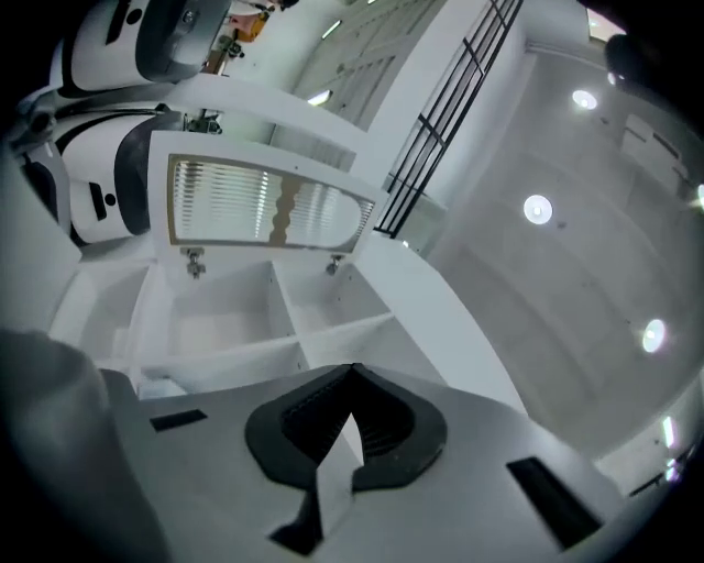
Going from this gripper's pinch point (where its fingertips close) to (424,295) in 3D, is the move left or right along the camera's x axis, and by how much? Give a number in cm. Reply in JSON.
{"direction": "right", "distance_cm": 61.5}

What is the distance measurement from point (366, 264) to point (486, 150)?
3.756 meters

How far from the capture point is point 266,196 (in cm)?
34.0

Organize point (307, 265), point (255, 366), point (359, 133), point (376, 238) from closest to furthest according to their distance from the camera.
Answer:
point (255, 366), point (307, 265), point (359, 133), point (376, 238)

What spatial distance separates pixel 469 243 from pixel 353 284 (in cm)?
423.9

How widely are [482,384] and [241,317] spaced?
1326 mm

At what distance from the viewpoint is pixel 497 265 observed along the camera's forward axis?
10.340 ft

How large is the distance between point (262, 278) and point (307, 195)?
0.947 feet

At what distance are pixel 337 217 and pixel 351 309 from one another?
1.212ft

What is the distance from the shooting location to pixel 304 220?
17.06 inches

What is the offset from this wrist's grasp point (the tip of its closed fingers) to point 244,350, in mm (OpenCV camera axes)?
(-177, 62, 137)

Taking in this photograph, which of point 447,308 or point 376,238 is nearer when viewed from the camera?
point 447,308

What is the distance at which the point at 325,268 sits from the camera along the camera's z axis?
0.605m

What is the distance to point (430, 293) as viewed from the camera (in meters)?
1.473

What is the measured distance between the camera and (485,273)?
3403 millimetres

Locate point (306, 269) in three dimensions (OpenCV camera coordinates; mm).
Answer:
(-162, -44, 562)

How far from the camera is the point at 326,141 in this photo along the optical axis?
114.0 cm

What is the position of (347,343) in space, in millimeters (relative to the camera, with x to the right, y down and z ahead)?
(-18, 176, 464)

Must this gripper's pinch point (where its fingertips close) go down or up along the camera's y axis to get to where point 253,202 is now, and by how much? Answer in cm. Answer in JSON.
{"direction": "up", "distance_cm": 23.9}

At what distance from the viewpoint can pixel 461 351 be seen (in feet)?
3.159

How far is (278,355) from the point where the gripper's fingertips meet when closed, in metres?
0.266

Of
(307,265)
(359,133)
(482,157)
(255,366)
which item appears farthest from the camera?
(482,157)

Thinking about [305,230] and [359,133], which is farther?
[359,133]

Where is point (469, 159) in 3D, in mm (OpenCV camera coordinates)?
(2334, -2476, 2503)

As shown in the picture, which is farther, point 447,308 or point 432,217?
point 432,217

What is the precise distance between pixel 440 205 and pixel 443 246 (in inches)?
38.26

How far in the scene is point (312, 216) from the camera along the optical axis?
439mm
